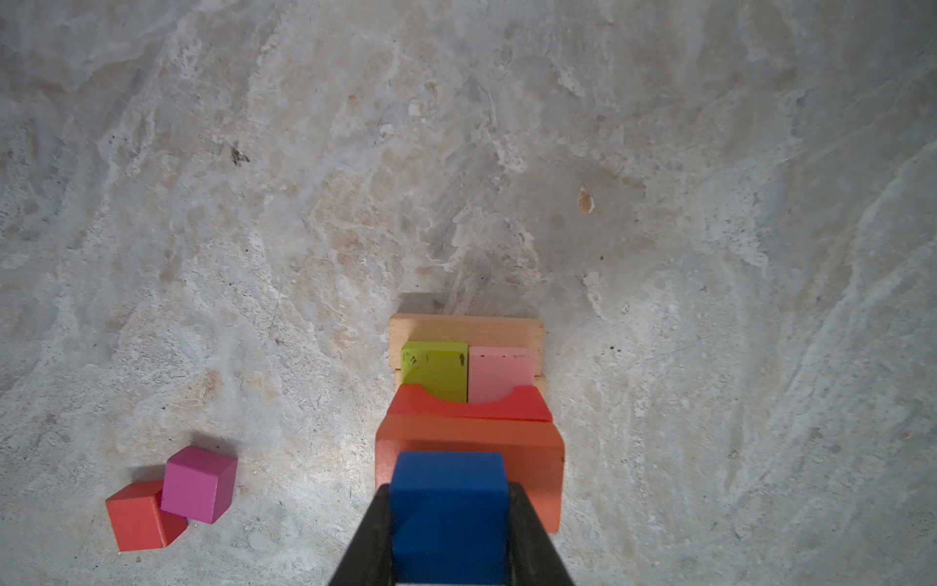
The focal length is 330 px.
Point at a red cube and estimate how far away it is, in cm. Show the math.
Pixel: (139, 515)
Endpoints: (137, 483), (157, 548)
Apparent size = sqrt((157 - 137)^2 + (548 - 483)^2) = 68 px
Physical size ≈ 3.7 cm
Distance = focal length * physical size / apparent size = 330 * 3.7 / 68 = 18.0 cm
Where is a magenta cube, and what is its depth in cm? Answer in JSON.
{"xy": [198, 482], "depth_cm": 17.8}
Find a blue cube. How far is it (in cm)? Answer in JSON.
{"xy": [448, 507], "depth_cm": 8.2}
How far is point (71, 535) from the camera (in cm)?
20.6
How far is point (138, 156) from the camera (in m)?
0.170
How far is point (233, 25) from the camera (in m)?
0.158
